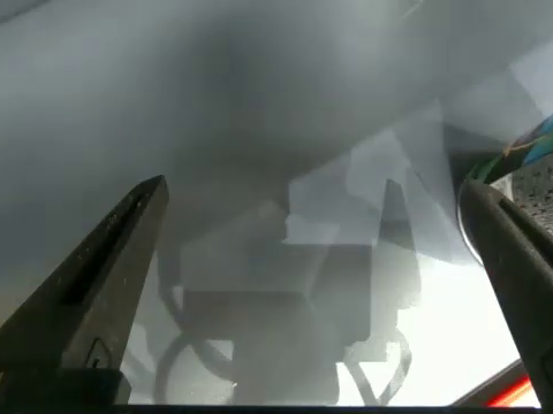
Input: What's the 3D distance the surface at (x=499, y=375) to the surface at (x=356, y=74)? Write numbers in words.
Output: one hundred fifty-five millimetres
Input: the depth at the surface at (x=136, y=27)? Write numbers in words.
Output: two hundred seven millimetres
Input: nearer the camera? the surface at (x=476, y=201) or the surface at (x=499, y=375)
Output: the surface at (x=476, y=201)
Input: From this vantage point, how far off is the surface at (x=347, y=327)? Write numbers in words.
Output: one hundred sixty-five millimetres
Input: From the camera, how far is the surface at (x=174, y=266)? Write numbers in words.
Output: one hundred seventy-five millimetres
